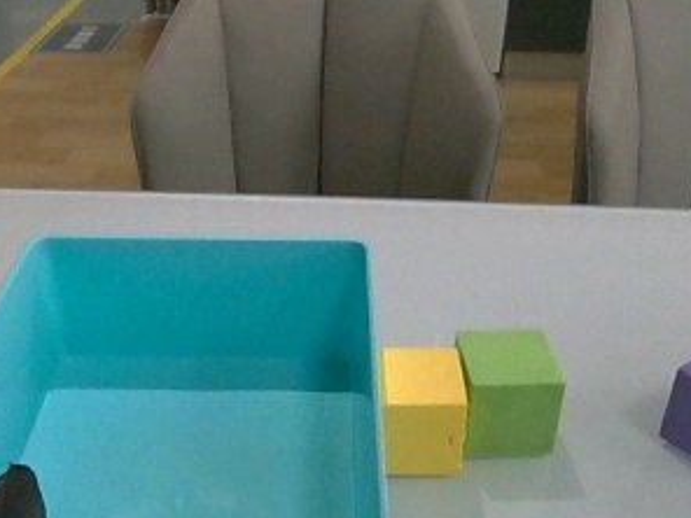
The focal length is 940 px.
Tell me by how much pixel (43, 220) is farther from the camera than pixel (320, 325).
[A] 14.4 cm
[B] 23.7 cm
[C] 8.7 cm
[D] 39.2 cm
B
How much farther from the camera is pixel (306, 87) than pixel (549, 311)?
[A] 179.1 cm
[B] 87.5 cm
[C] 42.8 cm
C
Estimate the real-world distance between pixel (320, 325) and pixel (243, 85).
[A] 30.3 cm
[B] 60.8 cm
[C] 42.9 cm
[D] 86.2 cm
B
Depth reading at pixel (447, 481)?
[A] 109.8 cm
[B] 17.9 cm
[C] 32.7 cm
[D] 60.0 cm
D
